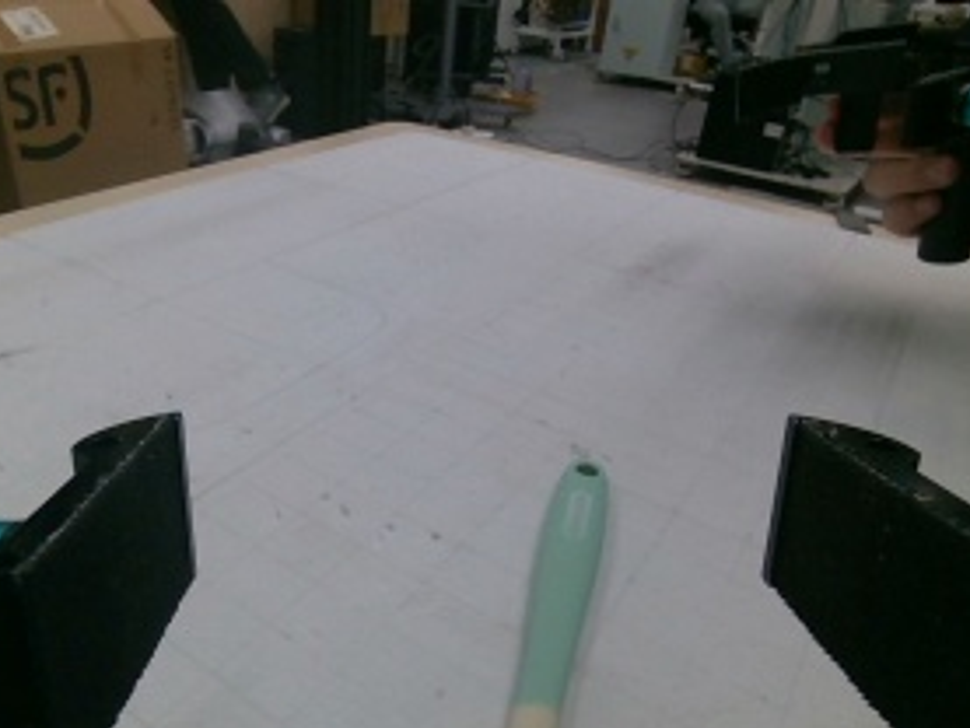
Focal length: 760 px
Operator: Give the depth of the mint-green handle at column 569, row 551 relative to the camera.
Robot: 23 cm
